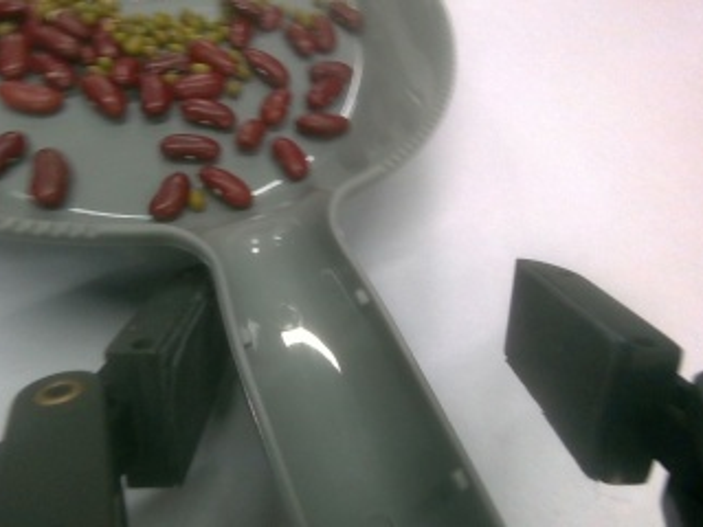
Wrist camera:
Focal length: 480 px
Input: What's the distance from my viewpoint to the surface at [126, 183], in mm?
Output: Estimated at 123 mm.
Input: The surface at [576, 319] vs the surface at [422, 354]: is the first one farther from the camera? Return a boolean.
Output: false
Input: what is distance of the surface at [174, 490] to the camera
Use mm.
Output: Somewhere near 93 mm.
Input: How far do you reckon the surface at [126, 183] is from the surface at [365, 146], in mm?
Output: roughly 68 mm
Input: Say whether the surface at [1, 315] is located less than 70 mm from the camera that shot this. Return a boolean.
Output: false
